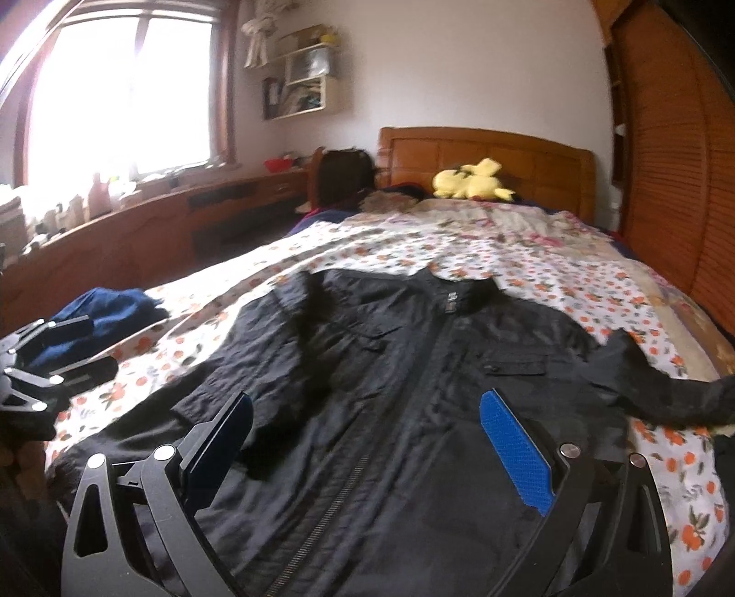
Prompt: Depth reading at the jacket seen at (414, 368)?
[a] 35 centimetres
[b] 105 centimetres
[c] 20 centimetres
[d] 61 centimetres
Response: [a] 35 centimetres

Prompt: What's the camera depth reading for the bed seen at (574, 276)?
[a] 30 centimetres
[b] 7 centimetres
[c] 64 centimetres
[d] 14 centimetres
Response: [c] 64 centimetres

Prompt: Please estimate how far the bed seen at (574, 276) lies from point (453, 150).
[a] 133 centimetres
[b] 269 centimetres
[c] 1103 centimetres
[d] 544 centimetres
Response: [a] 133 centimetres

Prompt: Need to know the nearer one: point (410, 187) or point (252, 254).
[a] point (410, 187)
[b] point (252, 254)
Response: [b] point (252, 254)

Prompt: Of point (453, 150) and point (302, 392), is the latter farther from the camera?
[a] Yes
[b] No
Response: [b] No

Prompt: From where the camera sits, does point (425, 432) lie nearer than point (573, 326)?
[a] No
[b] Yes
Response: [b] Yes

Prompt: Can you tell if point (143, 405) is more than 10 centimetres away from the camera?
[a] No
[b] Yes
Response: [b] Yes

